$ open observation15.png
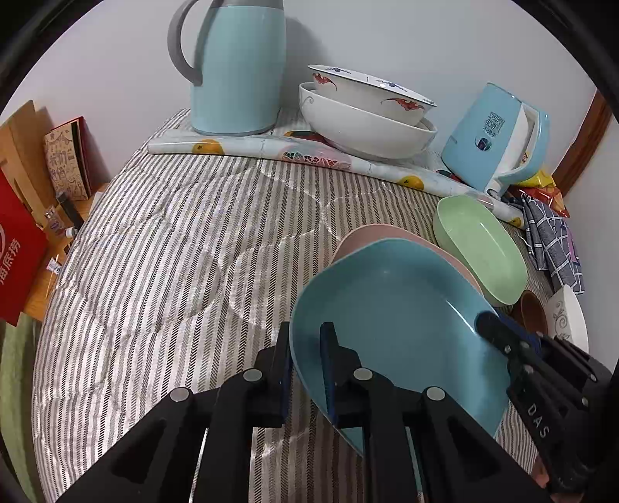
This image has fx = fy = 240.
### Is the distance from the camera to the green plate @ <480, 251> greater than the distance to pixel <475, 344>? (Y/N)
Y

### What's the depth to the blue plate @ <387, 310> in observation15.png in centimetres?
15.3 cm

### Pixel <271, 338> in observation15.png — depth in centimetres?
15.2 cm

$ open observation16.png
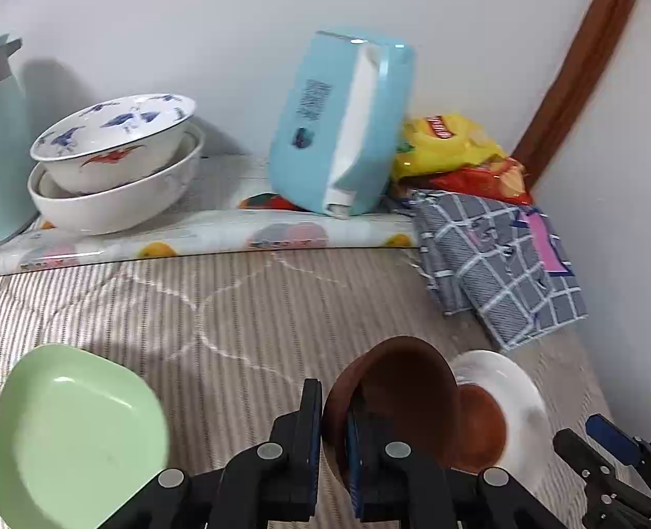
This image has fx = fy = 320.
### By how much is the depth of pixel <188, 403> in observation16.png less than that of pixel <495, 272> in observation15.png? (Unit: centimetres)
3.2 cm

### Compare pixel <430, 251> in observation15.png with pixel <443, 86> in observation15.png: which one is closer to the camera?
pixel <430, 251> in observation15.png

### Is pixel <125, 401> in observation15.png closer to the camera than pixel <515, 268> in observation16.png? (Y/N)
Y

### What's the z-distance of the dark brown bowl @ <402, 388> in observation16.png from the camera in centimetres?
13.1 cm

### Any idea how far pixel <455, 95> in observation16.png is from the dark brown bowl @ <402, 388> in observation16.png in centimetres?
49.2 cm

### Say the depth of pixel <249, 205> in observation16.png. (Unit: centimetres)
35.3 cm

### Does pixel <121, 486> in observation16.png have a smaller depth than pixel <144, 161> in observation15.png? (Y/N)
Y

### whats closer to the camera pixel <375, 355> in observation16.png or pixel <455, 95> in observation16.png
pixel <375, 355> in observation16.png

